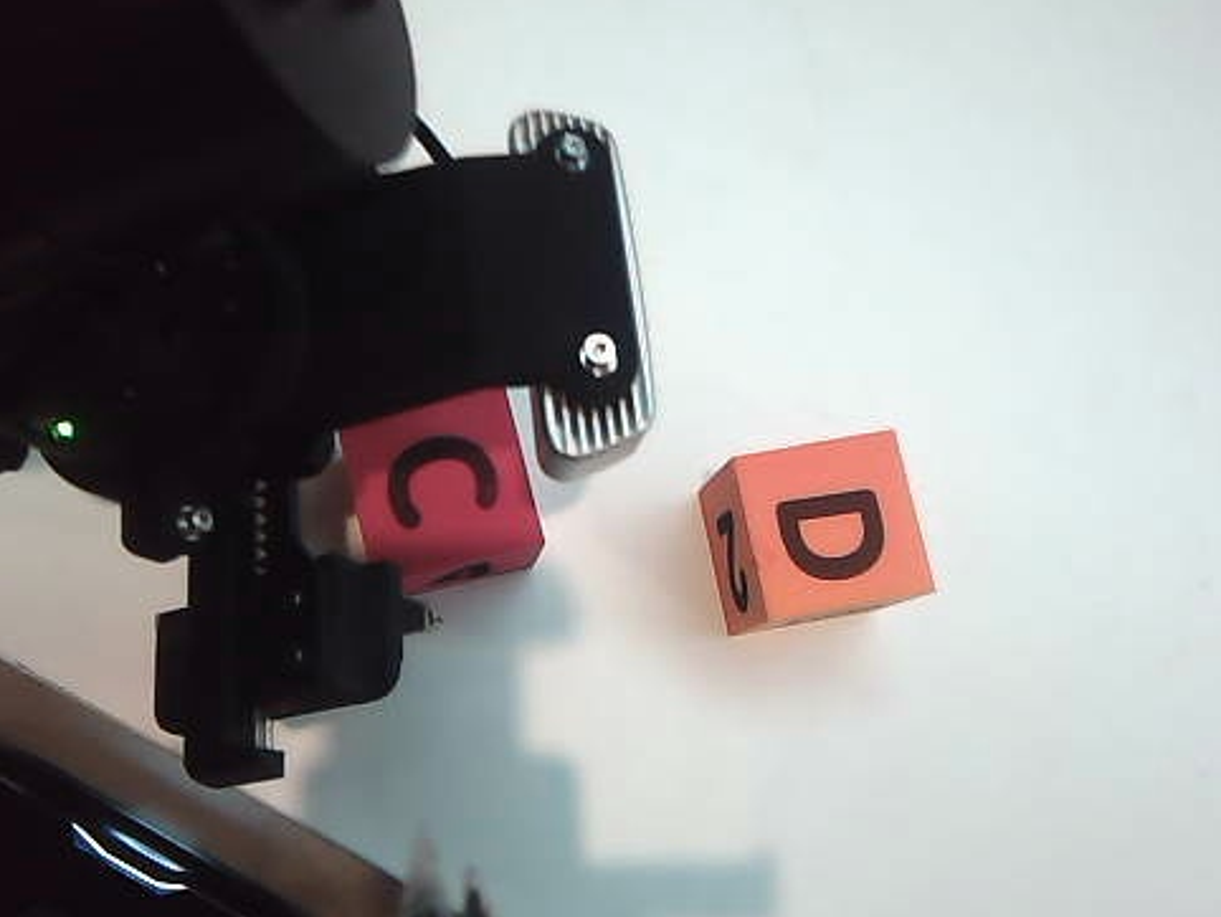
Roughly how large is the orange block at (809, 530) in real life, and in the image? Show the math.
True size ≈ 6.3 cm
Opposite edges: (713, 550), (914, 510)
Size in pixels = √((914 − 713)² + (550 − 510)²) = 205 px
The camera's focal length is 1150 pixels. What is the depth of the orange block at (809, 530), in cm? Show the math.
Distance = focal length × true size ÷ size in pixels = 1150 × 6.3 ÷ 205 = 35.3 cm
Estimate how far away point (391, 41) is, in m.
0.17
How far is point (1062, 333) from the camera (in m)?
0.42
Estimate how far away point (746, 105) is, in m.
0.42
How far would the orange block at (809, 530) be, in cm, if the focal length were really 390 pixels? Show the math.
Distance = focal length × true size ÷ size in pixels = 390 × 6.3 ÷ 205 = 12.0 cm
